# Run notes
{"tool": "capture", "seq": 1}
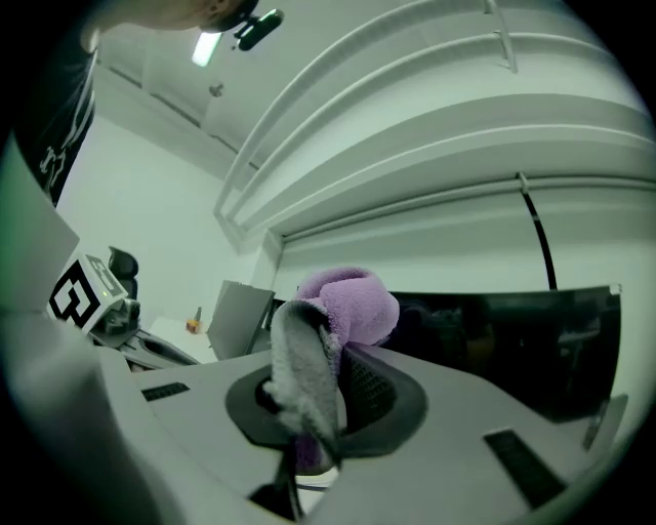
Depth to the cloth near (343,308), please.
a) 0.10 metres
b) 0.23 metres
a)
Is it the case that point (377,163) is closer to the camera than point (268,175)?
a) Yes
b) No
a)
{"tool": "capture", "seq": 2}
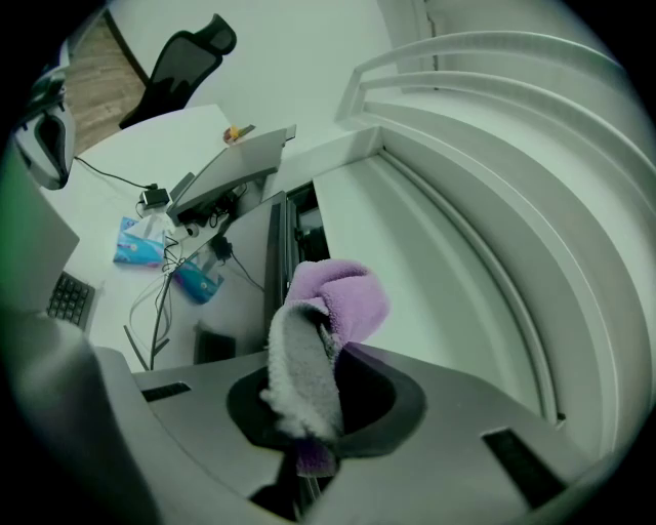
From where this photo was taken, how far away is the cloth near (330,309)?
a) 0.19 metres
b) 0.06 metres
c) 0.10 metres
c)
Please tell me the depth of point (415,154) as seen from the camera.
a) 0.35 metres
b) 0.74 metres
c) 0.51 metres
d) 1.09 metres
b)
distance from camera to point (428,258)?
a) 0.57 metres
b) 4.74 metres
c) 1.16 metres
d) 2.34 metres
a)
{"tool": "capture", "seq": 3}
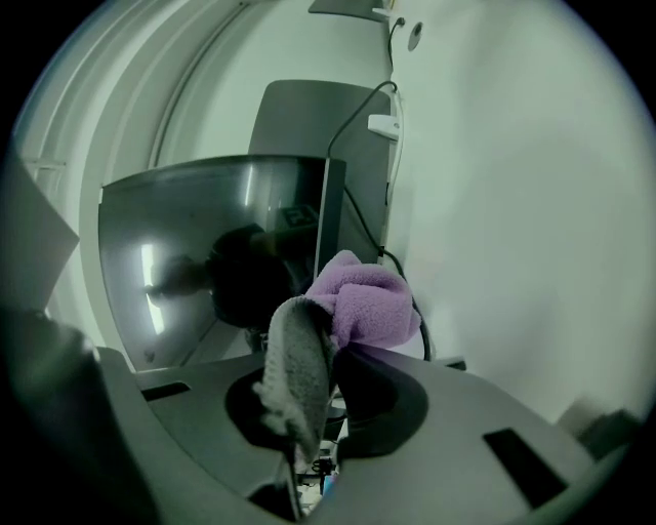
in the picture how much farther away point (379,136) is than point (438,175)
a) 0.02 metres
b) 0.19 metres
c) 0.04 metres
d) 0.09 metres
d)
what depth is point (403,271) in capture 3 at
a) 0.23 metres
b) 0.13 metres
a)
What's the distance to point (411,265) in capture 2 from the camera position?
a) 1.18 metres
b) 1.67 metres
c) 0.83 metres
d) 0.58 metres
d)
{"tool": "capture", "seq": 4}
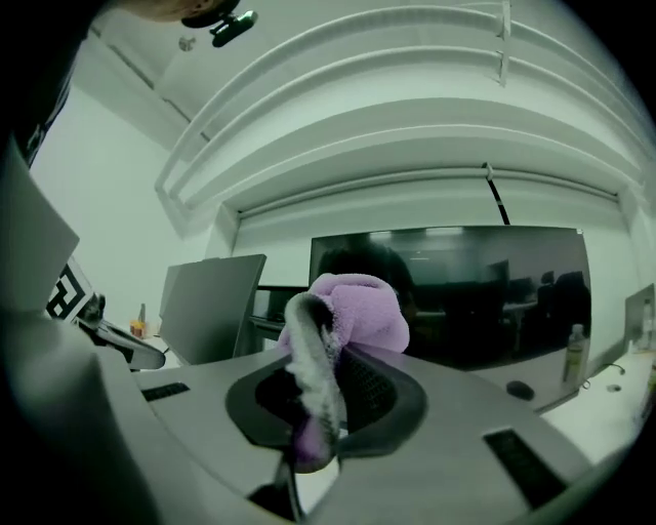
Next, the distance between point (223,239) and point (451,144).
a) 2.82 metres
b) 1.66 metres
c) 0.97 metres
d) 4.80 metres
b)
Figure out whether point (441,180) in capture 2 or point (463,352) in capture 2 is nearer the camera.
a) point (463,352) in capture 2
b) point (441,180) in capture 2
a)
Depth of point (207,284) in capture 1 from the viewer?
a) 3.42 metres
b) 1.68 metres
b)
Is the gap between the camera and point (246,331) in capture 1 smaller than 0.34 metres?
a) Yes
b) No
b)
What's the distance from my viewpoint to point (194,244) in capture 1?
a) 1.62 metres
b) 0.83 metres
a)
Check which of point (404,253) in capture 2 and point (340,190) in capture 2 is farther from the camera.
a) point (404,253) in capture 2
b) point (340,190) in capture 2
b)
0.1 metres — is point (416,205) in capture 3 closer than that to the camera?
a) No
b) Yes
a)
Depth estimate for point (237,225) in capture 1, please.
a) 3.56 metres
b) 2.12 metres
b)
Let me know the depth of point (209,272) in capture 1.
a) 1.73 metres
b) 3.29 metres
a)
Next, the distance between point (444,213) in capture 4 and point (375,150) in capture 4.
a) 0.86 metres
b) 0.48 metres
b)
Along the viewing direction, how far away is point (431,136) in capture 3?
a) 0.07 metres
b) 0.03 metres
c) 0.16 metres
c)
